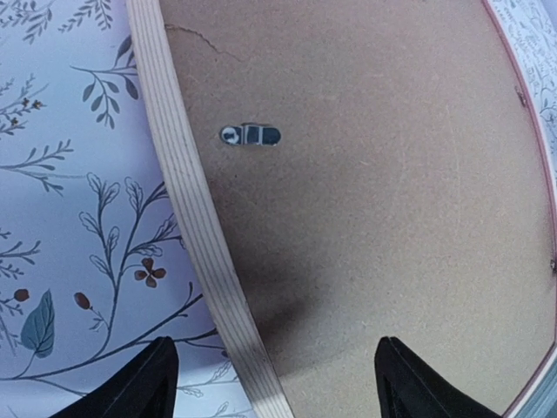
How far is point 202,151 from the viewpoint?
0.384ft

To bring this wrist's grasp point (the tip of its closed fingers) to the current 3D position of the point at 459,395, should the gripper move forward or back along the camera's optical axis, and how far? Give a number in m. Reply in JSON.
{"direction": "back", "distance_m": 0.040}

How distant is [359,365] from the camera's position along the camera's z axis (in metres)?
0.134

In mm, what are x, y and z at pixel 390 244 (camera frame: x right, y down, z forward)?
(59, 20, 144)

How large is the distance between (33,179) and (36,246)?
2.8cm

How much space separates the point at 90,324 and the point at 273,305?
3.17 inches

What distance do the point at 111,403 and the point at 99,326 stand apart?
6.1cm

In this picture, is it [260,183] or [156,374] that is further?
[260,183]

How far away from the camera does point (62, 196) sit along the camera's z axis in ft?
0.332

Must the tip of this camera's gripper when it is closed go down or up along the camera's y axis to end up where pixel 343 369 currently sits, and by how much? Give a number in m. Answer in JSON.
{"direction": "down", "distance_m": 0.031}

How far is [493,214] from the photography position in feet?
0.575

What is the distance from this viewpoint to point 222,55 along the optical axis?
4.86 inches

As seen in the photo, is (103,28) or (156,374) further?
(103,28)

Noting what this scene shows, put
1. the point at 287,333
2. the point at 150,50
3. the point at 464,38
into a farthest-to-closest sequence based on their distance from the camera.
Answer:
the point at 464,38 > the point at 287,333 > the point at 150,50

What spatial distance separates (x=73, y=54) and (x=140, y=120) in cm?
5.1

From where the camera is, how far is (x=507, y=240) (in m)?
0.181

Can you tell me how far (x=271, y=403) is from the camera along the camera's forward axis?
105 millimetres

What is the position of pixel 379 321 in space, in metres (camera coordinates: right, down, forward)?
(0.054, 0.060, 0.139)

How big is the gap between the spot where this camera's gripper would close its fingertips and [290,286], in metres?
0.037

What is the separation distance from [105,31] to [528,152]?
0.332m

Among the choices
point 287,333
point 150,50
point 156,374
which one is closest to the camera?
point 156,374

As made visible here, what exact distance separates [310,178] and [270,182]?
1.9cm

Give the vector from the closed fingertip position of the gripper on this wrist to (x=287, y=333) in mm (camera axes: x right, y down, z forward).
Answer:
(5, 6, 30)

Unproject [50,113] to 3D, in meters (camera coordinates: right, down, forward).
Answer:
(-0.099, -0.040, 0.100)

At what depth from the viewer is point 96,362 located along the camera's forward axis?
0.100 m

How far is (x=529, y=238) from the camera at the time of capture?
0.640ft
